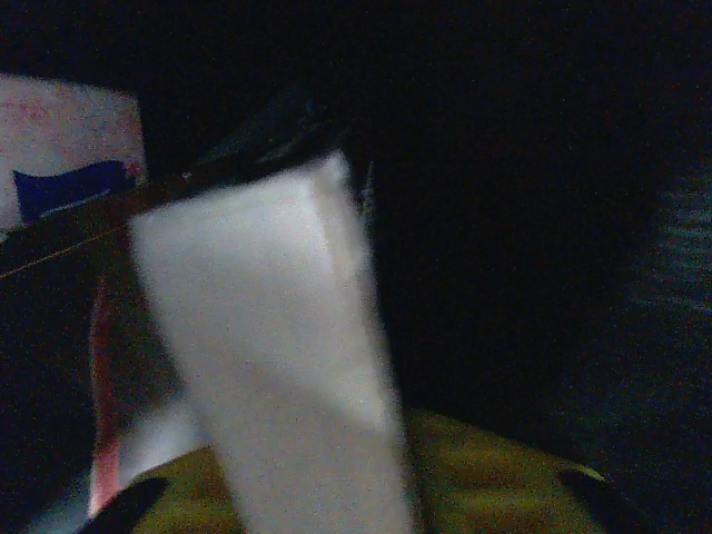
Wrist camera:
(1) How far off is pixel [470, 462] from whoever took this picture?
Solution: Estimated at 7.0 cm.
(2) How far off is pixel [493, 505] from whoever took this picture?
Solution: Estimated at 5.8 cm.
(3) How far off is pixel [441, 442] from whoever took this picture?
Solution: Estimated at 7.4 cm.
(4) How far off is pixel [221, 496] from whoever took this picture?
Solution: Estimated at 6.0 cm.
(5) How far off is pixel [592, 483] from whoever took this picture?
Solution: Estimated at 6.1 cm.
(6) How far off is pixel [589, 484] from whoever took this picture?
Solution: Estimated at 6.1 cm.
